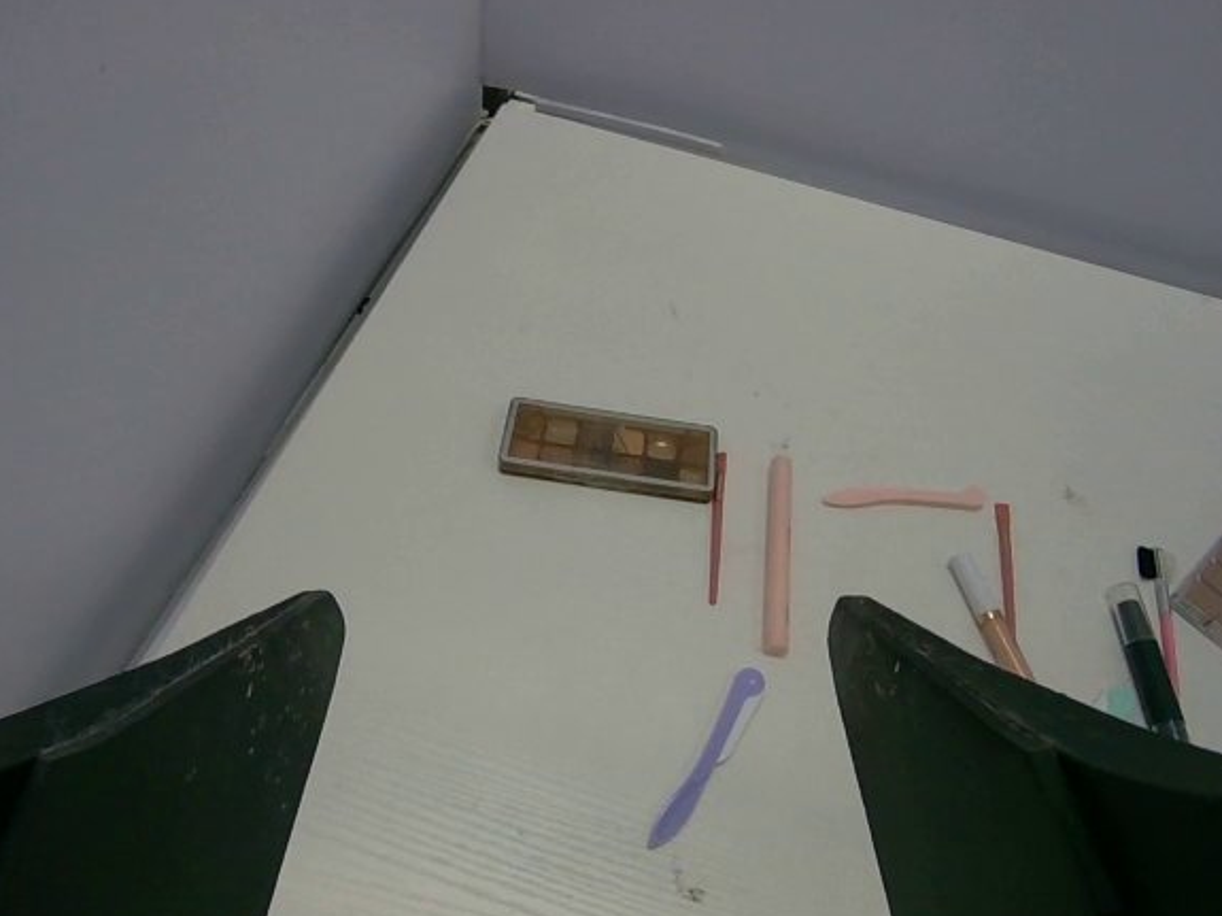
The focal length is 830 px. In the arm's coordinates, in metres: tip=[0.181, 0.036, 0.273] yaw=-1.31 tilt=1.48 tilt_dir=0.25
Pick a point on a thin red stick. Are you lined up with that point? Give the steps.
Thin red stick: at (721, 460)
Where the gripper would land if lowered vertically: (538, 889)
Gap right in the picture ≈ 0.100 m
Gap up in the picture ≈ 0.248 m
Picture right, in the arm's axes = (cos(yaw), sin(yaw)) = (cos(-1.31), sin(-1.31)) = (0.258, -0.966)
Picture up, in the arm's axes = (-sin(yaw), cos(yaw)) = (0.966, 0.258)
Move = gap right · picture right + gap up · picture up = 0.100 · (0.258, -0.966) + 0.248 · (0.966, 0.258) = (0.265, -0.033) m
New position = tip + move = (0.181, 0.036) + (0.265, -0.033) = (0.446, 0.003) m
Length of the move = √(0.265² + (-0.033)²) = 0.267 m
Lined up (within 0.02 m)? 0.267 ≥ 0.02, so no
